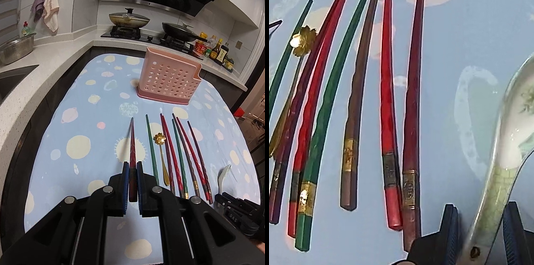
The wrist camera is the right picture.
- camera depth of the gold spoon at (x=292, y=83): 9 in.
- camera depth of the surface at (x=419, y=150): 6 in.
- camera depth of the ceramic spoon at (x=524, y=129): 5 in.
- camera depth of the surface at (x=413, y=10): 8 in.
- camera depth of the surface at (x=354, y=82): 8 in.
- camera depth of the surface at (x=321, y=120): 7 in.
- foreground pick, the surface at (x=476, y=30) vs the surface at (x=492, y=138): The surface at (x=492, y=138).
